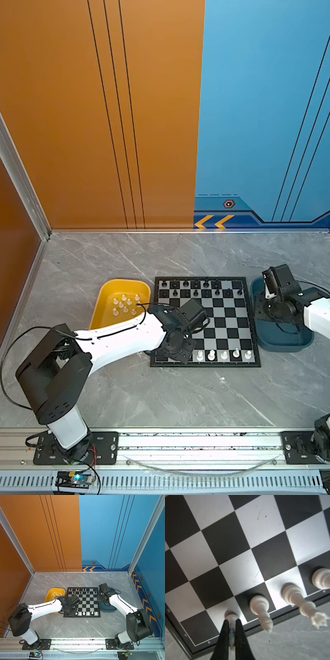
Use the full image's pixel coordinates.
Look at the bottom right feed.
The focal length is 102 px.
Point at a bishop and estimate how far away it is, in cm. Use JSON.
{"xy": [259, 605], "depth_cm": 10.0}
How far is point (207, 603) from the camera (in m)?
0.11
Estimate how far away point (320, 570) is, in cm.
10.0
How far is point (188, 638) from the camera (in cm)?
12.4
